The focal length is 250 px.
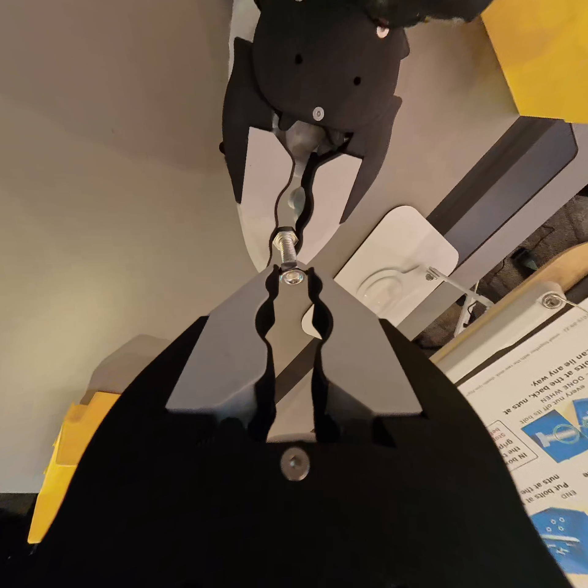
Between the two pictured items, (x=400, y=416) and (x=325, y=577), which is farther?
(x=400, y=416)

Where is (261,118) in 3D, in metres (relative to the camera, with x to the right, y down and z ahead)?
(-0.017, -0.091, 0.128)

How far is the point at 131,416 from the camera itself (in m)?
0.061

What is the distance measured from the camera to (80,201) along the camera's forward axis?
9.01 inches

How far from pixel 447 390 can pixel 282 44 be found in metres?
0.153

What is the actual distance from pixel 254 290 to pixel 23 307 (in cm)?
31.8

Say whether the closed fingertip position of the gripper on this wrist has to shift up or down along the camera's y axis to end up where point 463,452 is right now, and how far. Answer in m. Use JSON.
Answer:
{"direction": "down", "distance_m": 0.050}

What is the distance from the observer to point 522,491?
0.213 meters

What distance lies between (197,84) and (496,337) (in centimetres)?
31.5

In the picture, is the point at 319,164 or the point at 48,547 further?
the point at 319,164

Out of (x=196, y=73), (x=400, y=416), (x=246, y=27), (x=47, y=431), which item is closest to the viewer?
(x=400, y=416)

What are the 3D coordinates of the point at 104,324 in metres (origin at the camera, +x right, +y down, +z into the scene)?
(-0.231, 0.037, 0.301)

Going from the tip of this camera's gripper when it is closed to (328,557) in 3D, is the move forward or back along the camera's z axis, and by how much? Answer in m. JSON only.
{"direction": "back", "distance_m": 0.114}

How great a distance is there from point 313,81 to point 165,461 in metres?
0.158

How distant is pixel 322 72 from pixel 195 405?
0.494ft

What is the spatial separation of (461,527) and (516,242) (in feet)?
1.599

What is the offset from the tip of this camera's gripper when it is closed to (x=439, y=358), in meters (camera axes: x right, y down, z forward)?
(0.136, 0.075, 0.078)

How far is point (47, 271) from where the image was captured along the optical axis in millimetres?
254

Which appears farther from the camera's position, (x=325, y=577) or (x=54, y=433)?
(x=54, y=433)

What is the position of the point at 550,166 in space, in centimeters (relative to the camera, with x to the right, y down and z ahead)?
(33.9, -16.9, 32.6)

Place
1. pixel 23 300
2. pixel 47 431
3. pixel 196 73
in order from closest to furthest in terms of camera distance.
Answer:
pixel 196 73 < pixel 23 300 < pixel 47 431

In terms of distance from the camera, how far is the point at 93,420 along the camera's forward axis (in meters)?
0.316

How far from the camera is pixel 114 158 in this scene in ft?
0.713

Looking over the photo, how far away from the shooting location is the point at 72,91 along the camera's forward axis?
0.622ft

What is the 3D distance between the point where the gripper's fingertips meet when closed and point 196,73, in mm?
188

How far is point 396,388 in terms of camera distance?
69 mm

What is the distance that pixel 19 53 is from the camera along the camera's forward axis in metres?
0.173
